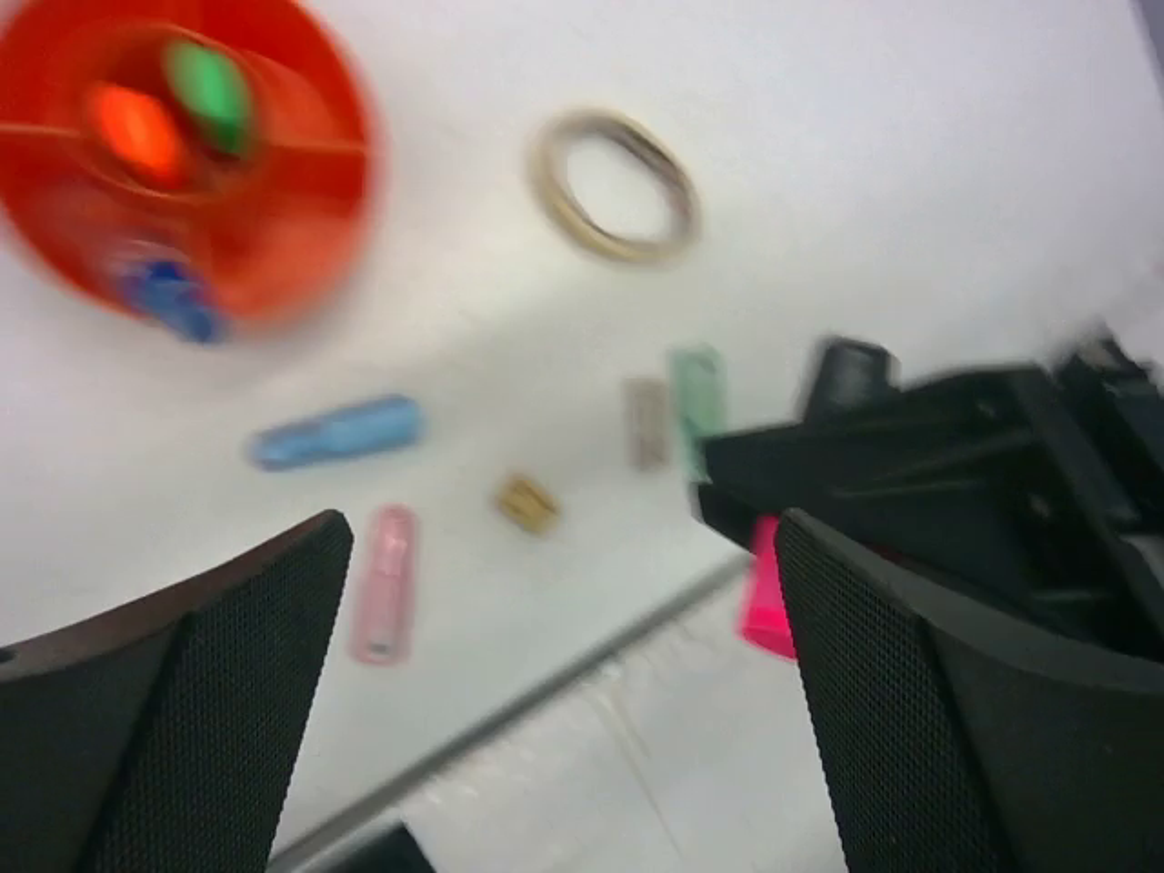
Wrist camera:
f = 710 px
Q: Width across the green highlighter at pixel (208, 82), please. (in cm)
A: 2.8 cm
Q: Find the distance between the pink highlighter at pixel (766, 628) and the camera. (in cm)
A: 17.9 cm
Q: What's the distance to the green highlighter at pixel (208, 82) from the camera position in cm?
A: 29.6 cm
